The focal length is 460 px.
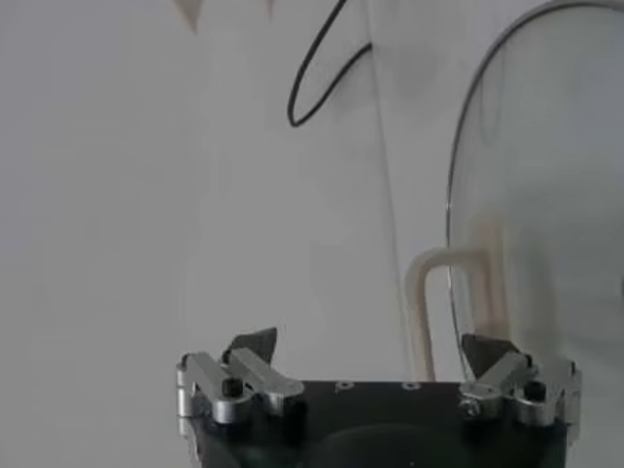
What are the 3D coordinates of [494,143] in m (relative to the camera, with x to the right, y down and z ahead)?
(0.101, -0.050, 0.246)

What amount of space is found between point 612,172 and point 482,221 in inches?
4.77

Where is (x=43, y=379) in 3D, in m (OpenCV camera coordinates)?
(-0.339, 0.184, 0.607)

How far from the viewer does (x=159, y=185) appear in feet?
1.972

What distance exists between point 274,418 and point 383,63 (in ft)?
1.540

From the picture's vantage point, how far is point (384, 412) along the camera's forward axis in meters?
0.152

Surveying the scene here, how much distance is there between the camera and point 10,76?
2.004 ft

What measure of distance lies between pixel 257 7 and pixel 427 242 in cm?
38.7

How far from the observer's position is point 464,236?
12.22 inches

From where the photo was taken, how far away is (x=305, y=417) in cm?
15.2

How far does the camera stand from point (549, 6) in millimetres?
182

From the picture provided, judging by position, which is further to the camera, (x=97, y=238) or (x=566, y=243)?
(x=97, y=238)

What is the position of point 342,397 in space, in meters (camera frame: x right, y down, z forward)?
(0.011, 0.058, 0.162)

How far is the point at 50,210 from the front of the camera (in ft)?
1.993

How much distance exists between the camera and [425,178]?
42.0cm

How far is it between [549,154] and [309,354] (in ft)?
1.503

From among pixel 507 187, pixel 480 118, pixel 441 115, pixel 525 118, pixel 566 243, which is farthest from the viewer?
pixel 441 115

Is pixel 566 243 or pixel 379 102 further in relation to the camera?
pixel 379 102

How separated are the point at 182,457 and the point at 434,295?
0.400 metres

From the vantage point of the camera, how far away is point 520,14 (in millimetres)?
212

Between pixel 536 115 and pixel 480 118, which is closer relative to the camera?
pixel 536 115

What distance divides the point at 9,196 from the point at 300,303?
15.62 inches

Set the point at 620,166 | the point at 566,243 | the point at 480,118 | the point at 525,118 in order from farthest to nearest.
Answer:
the point at 480,118 → the point at 525,118 → the point at 566,243 → the point at 620,166
